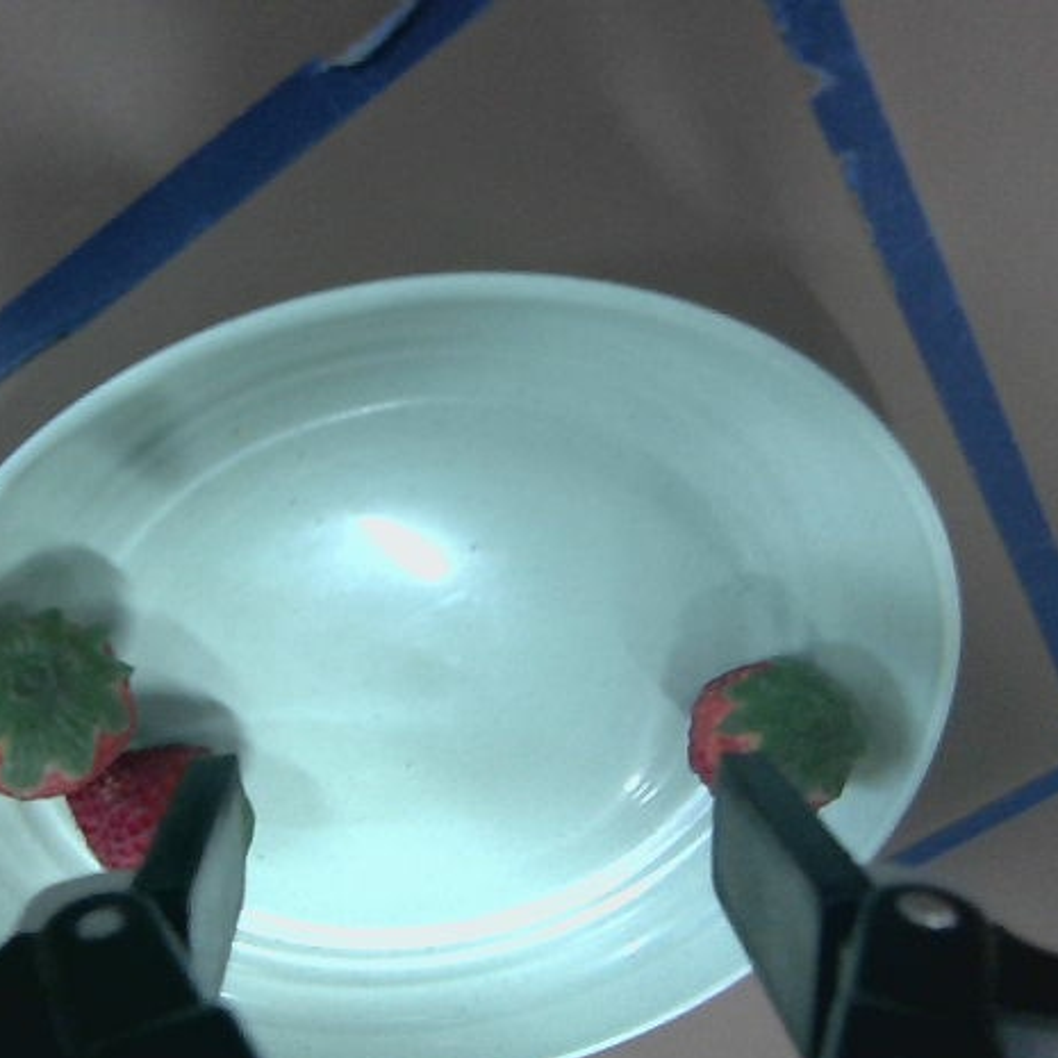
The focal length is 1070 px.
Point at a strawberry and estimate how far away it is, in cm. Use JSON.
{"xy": [37, 704], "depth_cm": 18.1}
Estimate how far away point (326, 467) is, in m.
0.183
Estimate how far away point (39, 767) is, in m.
0.184
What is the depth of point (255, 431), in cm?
17.3
